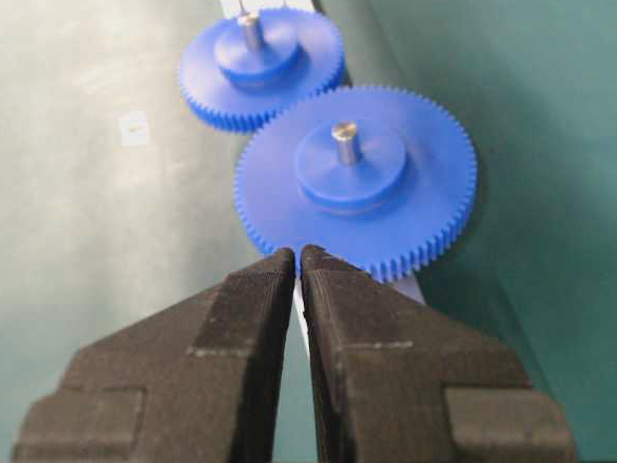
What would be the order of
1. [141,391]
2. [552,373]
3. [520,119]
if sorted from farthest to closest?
[520,119]
[552,373]
[141,391]

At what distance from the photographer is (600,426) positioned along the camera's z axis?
296mm

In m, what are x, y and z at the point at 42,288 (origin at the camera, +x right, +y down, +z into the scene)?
(-0.152, 0.033, 0.389)

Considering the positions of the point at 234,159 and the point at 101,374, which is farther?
the point at 234,159

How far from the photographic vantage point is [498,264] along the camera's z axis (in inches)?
13.86

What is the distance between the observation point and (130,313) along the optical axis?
36.9 centimetres

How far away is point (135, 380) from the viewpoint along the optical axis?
3.06 inches

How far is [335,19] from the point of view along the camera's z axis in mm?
492

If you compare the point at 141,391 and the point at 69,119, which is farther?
the point at 69,119

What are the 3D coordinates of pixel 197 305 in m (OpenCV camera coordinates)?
(-0.018, 0.012, 0.107)

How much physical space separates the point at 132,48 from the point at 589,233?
1.132ft

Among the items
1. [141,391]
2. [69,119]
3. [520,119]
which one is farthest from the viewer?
[69,119]

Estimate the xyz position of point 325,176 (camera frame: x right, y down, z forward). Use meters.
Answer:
(0.008, -0.026, 0.327)

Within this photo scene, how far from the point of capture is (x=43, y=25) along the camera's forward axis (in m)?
0.55

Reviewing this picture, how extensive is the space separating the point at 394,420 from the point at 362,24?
17.47 inches

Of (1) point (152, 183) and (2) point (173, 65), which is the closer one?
(1) point (152, 183)

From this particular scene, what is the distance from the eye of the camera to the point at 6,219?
1.396 feet

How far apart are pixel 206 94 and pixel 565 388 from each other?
0.24m

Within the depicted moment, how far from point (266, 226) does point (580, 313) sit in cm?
15.8

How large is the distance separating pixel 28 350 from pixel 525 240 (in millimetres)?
271

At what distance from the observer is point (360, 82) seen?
1.472 feet

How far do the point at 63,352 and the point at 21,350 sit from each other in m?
0.03

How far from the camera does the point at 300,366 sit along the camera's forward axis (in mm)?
332
